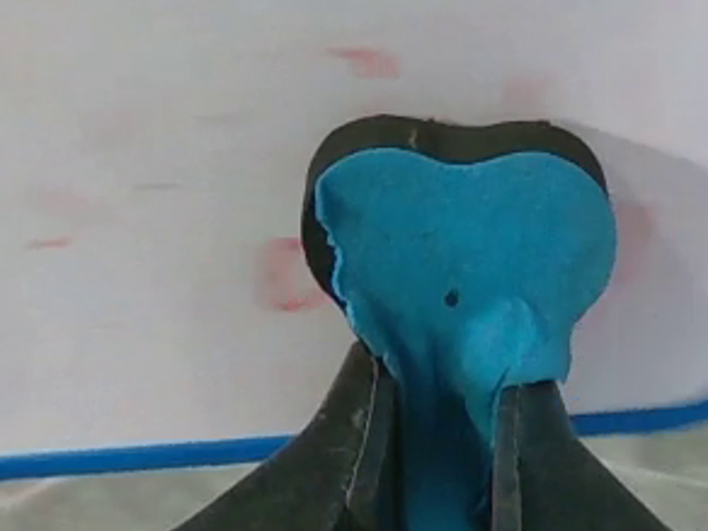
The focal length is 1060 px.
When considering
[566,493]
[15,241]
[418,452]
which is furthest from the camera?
[15,241]

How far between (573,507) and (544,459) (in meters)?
0.01

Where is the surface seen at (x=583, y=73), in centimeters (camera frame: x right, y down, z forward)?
(2.9, -2.4, 12.9)

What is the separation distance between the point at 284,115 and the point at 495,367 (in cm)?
4.3

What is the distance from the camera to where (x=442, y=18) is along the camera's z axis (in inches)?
5.02

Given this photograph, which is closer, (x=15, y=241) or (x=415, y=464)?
(x=415, y=464)

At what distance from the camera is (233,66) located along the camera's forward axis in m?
0.14

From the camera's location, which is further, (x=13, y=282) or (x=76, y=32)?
(x=13, y=282)

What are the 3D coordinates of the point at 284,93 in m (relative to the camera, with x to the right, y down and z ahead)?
(-0.008, -0.022, 0.138)

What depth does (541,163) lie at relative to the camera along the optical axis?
0.395 ft

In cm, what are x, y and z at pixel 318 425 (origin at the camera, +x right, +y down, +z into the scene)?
(-0.3, 1.7, 11.4)

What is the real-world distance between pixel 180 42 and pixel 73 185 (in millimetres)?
28

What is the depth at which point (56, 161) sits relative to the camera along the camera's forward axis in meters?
0.15

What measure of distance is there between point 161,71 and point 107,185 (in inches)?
0.79

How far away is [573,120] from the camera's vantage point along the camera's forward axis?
5.21 inches

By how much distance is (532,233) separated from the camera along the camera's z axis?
0.12 meters

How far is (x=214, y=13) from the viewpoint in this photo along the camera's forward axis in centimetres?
13.1

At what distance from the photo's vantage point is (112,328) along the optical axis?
16.4 centimetres

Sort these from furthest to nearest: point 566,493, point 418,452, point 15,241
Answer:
point 15,241 > point 418,452 > point 566,493

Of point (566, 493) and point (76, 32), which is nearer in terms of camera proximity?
point (566, 493)

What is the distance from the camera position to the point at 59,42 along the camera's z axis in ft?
0.44

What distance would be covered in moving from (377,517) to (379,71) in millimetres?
61
